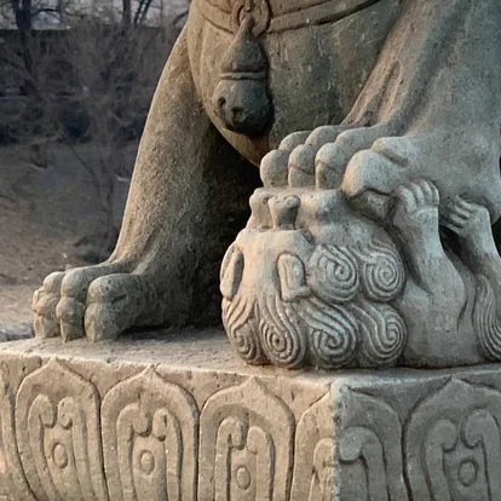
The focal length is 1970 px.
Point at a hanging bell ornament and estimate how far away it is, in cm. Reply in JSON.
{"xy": [245, 84], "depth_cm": 346.7}
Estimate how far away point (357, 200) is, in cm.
315.0
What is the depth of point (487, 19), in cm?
332.0
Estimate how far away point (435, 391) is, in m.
3.130
